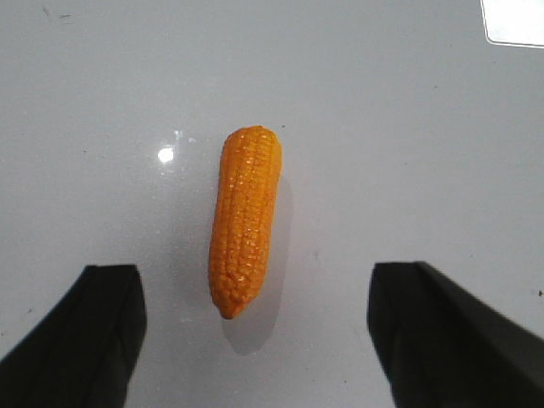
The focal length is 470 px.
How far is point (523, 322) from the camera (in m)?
0.307
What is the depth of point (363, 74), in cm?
41.0
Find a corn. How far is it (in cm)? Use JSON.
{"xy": [251, 158], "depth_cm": 32.2}
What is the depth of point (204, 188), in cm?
36.0
